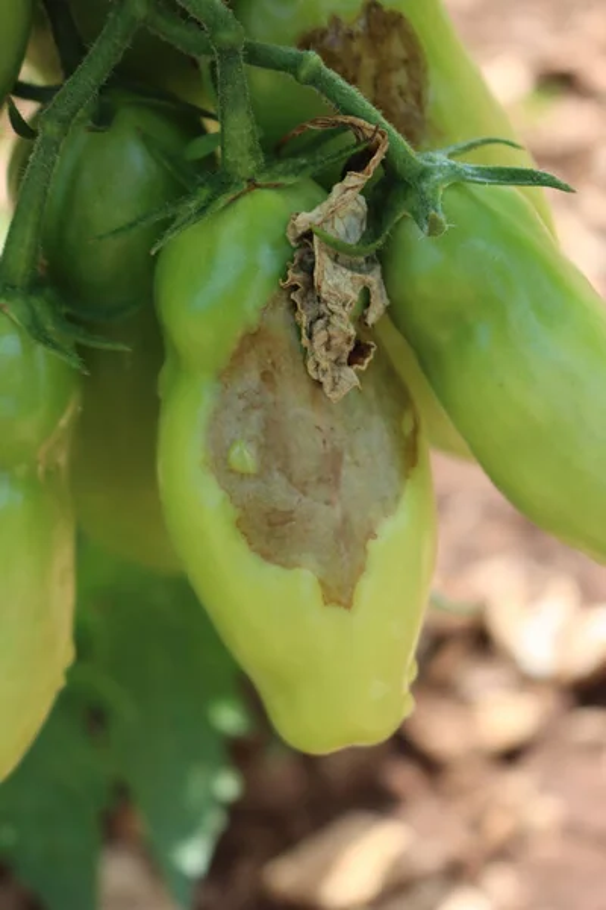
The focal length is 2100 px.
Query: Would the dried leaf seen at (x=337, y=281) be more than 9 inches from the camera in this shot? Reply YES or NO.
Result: YES
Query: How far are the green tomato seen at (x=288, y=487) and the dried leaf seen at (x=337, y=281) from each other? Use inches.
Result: Just about 1.4 inches.
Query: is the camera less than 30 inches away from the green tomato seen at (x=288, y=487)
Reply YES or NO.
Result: YES
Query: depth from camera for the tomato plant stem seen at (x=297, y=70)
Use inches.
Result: I'd estimate 13.9 inches.
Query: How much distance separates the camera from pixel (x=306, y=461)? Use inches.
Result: 14.1 inches or so.
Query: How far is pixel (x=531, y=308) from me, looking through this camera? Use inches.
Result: Depth: 14.2 inches.
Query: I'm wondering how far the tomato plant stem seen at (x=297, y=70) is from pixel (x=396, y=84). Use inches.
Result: Somewhere around 1.5 inches.
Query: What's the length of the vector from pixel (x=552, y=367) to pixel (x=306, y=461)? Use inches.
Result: approx 1.8 inches
